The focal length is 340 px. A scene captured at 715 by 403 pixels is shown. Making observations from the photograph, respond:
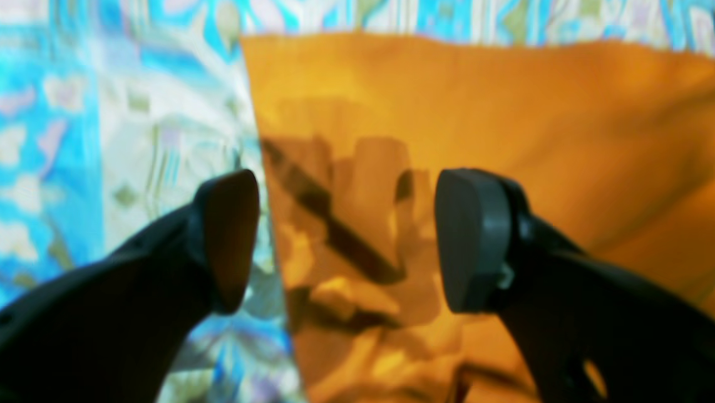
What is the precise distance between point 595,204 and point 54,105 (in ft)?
0.756

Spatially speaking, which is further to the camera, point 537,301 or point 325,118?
point 325,118

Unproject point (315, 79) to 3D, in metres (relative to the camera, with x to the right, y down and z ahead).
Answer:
(-0.016, -0.048, 0.136)

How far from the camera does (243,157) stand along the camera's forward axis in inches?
5.24

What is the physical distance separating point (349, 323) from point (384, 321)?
1.6 cm

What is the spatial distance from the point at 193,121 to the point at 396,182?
0.083m

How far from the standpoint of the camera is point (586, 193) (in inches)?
6.48

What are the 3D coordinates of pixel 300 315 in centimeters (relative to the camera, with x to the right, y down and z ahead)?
(-2.4, 4.9, 14.6)

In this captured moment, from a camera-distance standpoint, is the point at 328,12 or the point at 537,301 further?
the point at 328,12

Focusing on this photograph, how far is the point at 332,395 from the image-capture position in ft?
0.498

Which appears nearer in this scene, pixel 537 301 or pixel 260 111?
pixel 537 301

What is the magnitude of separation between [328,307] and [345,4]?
124 mm

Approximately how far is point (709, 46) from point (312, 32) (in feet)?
0.624

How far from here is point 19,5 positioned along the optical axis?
0.374ft

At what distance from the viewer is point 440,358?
15.8 cm

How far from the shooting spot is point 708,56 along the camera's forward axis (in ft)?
0.535

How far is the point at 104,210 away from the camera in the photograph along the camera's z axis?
0.126 meters

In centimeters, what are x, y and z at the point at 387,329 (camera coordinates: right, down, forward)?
(1.4, 5.8, 15.3)

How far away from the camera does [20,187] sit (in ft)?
0.395

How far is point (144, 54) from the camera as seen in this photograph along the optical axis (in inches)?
4.83

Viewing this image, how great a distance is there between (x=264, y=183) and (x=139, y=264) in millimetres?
74
